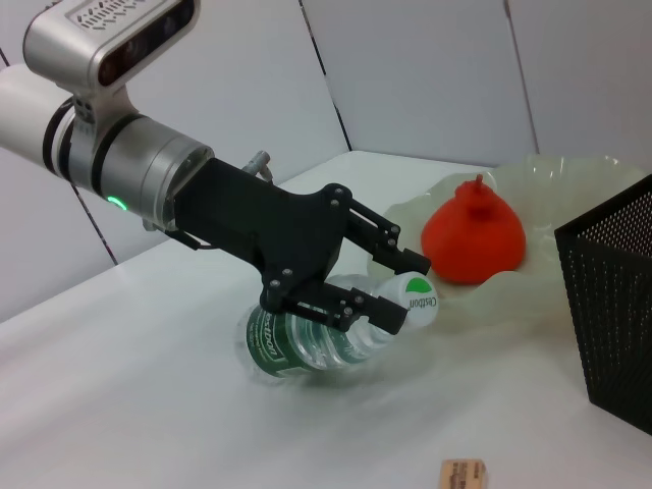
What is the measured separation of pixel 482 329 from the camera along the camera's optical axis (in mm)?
450

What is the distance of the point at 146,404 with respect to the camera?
20.15 inches

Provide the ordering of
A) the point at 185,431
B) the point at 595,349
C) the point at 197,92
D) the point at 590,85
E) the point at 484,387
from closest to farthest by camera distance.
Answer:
the point at 595,349, the point at 484,387, the point at 185,431, the point at 590,85, the point at 197,92

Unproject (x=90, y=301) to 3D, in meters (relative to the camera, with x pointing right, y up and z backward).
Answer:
(-0.303, -0.068, -0.776)

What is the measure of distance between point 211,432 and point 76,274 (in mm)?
504

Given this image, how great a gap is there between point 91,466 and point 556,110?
51.8cm

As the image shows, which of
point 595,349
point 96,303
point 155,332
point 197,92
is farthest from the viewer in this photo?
point 197,92

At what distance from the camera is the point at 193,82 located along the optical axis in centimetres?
87.2

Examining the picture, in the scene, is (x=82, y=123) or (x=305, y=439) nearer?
(x=82, y=123)

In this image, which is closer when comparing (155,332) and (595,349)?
(595,349)

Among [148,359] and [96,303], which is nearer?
[148,359]

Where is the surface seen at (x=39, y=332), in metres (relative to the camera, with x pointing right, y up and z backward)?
(-0.348, -0.102, -0.739)

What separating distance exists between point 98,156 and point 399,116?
574mm

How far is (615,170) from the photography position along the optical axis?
0.506 m

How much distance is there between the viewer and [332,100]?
979 millimetres

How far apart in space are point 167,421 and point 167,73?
537 mm

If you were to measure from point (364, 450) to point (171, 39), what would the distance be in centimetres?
25.9

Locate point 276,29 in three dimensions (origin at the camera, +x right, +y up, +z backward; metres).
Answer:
(-0.083, 0.319, -0.911)

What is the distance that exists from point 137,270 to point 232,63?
32.5 cm

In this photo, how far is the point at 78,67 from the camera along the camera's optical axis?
28.5 cm

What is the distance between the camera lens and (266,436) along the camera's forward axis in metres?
0.423

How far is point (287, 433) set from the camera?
0.419 m

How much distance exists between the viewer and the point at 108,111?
1.068 ft
